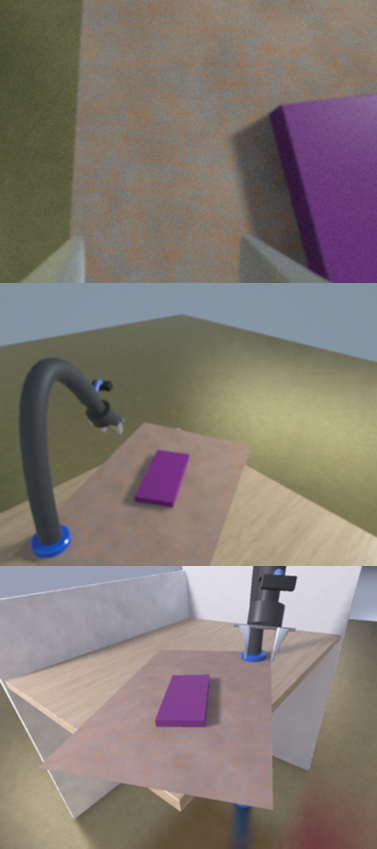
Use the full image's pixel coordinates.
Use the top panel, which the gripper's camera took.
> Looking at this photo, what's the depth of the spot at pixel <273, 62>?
31.4 cm.
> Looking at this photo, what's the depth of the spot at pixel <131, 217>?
25.8 cm.
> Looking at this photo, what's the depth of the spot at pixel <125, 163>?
26.6 cm.
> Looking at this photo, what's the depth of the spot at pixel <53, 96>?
106.7 cm.
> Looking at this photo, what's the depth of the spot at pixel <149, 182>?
26.7 cm.
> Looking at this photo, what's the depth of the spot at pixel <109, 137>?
26.8 cm.
